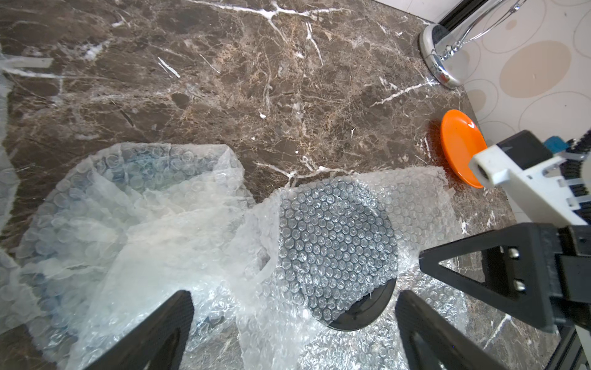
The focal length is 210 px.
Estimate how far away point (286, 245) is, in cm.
20.1
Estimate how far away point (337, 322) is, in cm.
20.3
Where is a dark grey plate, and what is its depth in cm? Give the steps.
Location: (360, 316)
Edges: (360, 300), (375, 320)
Apparent size = √((375 − 360)² + (320 − 300)²) = 25 px
Actual size ≈ 2.5 cm
Depth = focal length × actual size ÷ apparent size = 210 × 2.5 ÷ 25 = 21.0 cm
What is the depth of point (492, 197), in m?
0.435
